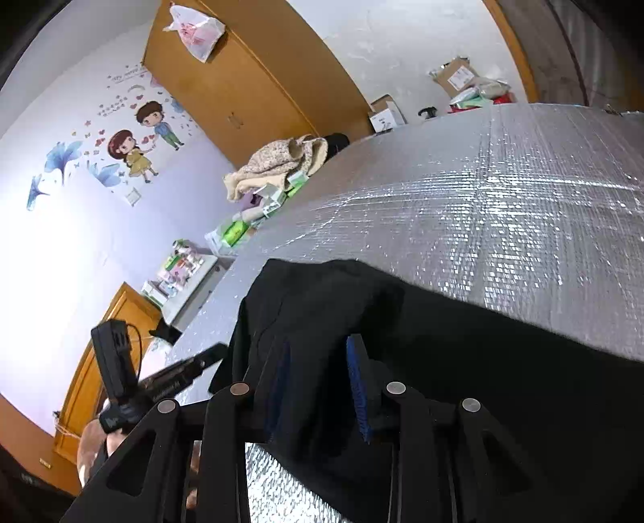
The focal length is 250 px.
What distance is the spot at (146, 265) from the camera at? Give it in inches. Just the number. 49.9
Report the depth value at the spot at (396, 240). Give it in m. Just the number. 0.265
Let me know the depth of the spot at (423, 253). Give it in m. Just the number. 0.229
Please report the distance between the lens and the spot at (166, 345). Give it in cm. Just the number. 102.5
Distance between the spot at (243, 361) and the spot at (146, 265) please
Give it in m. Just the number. 1.423
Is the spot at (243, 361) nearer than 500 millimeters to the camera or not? Yes
